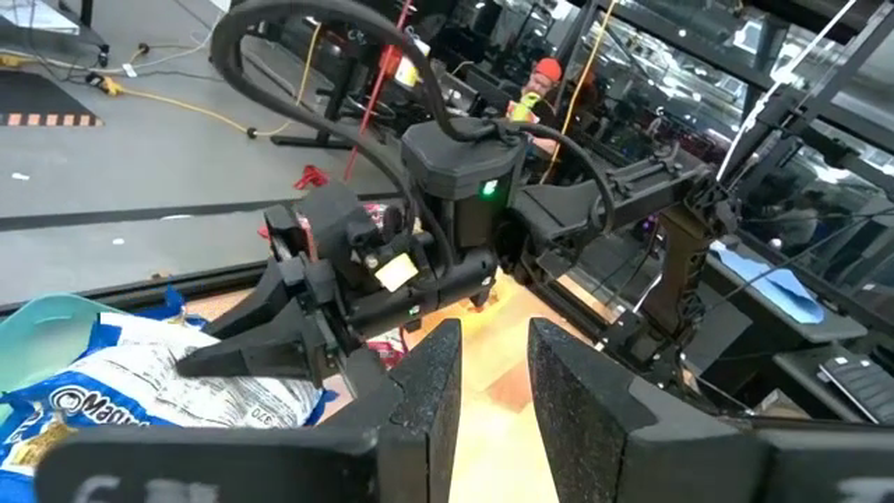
- How far to the left or right of where the gripper is pointing is the translucent green plastic bin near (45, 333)? I need it in mm. A rough figure will do. Answer in a sentence.
- Taken left-right from the claw, the translucent green plastic bin is located 298 mm left.
- How far is the translucent green plastic bin beyond where the jaws currently end, along the gripper axis? I need it in mm. A rough figure will do. Answer in a sentence.
- Only counting the approach direction, the translucent green plastic bin is forward of the fingertip plane by 181 mm.
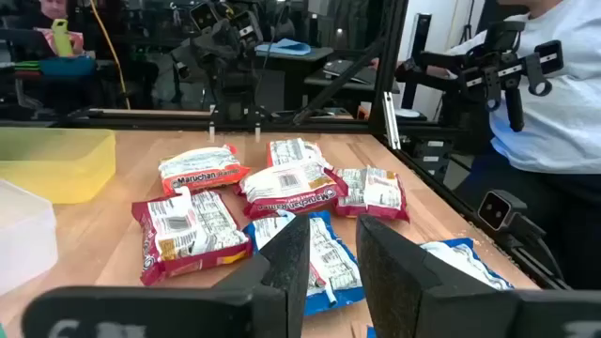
- How far to the left or right of where the gripper is pointing is the packet near (205, 168)? I need it in mm. A rough figure will do. Answer in a sentence.
- Taken left-right from the claw, the packet near (205, 168) is located 159 mm left.
- How far is the packet near (205, 168) beyond where the jaws currently end, along the gripper axis? I need it in mm. A rough figure will do. Answer in a sentence.
- Only counting the approach direction, the packet near (205, 168) is forward of the fingertip plane by 334 mm.
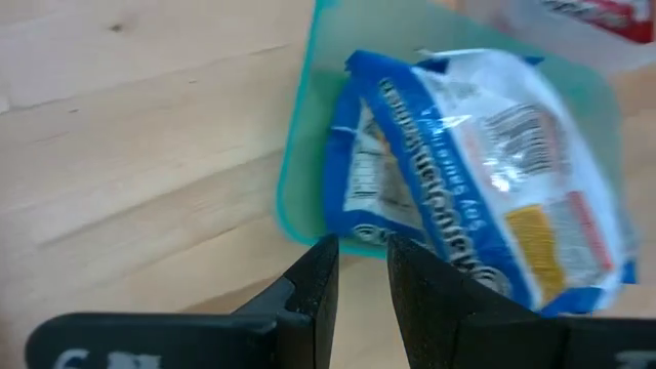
- How far to the left or right of where the gripper is pointing is the translucent green plastic bin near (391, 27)? I need it in mm. A rough figure will do. Answer in a sentence.
- Taken left-right from the claw, the translucent green plastic bin is located 32 mm right.
- How far is the translucent green plastic bin beyond where the jaws currently end, along the gripper axis? I need it in mm. A rough figure will do. Answer in a sentence.
- Only counting the approach direction, the translucent green plastic bin is forward of the fingertip plane by 163 mm.
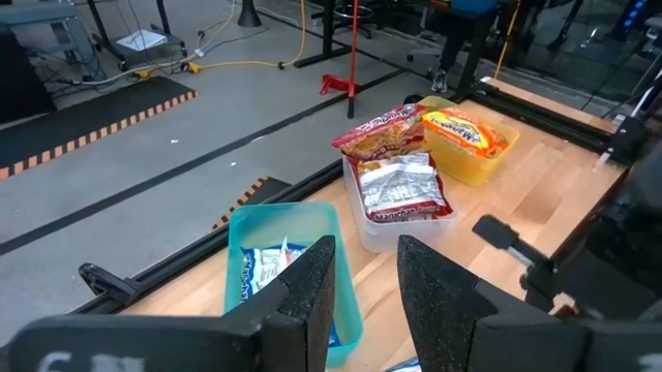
- How far to the left or right of where the gripper is pointing is the translucent green plastic bin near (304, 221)? I need it in mm. A rough figure will do. Answer in a sentence.
- Taken left-right from the claw, the translucent green plastic bin is located 50 mm left.
- How far is the translucent green plastic bin beyond where the jaws currently end, along the gripper axis? I need it in mm. A rough figure will do. Answer in a sentence.
- Only counting the approach direction, the translucent green plastic bin is forward of the fingertip plane by 301 mm.
